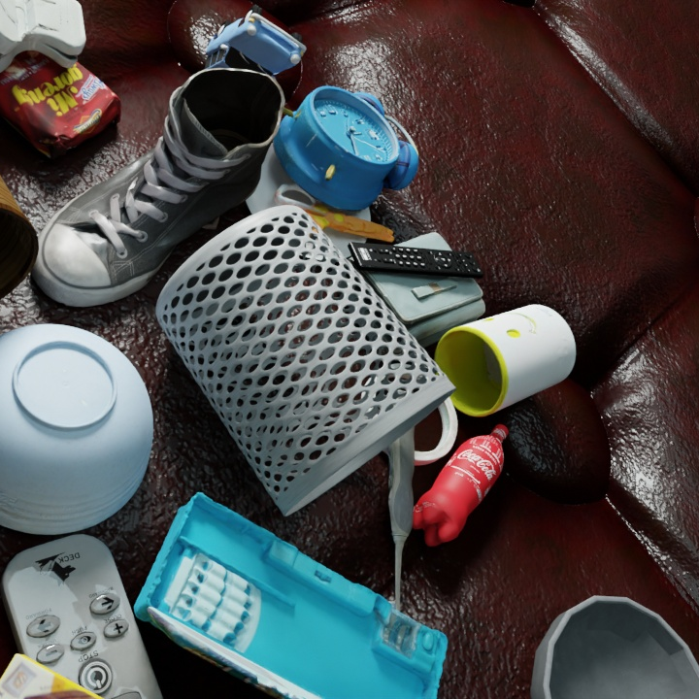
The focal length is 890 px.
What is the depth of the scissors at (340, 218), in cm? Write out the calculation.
Edges: (275, 190), (391, 243)
Actual size parallel to the image plane ≈ 11.9 cm
Size in the image = sqrt((391 - 275)^2 + (243 - 190)^2) = 128 px
Depth = focal length * actual size / size in the image = 890 * 11.9 / 128 = 82.7 cm
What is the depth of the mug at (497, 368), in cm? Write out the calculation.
Edges: (448, 378), (571, 328)
Actual size parallel to the image plane ≈ 12.1 cm
Size in the image = sqrt((571 - 448)^2 + (378 - 328)^2) = 133 px
Depth = focal length * actual size / size in the image = 890 * 12.1 / 133 = 81.0 cm
